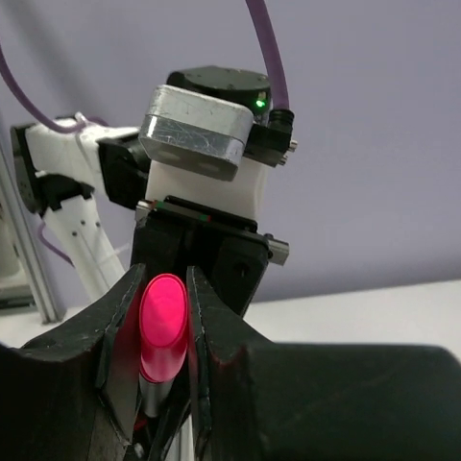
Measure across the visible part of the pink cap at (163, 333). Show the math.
True size: about 3.5 cm
Endpoints: (163, 274), (163, 381)
Size in the image = 381 - 274 = 107 px
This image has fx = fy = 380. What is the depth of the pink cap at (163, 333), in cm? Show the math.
Distance = focal length * true size / size in the image = 380 * 3.5 / 107 = 12.4 cm
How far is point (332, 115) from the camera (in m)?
0.69
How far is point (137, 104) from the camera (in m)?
0.69
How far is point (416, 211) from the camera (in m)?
0.74
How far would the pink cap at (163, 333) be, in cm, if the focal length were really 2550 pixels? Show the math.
Distance = focal length * true size / size in the image = 2550 * 3.5 / 107 = 83.4 cm
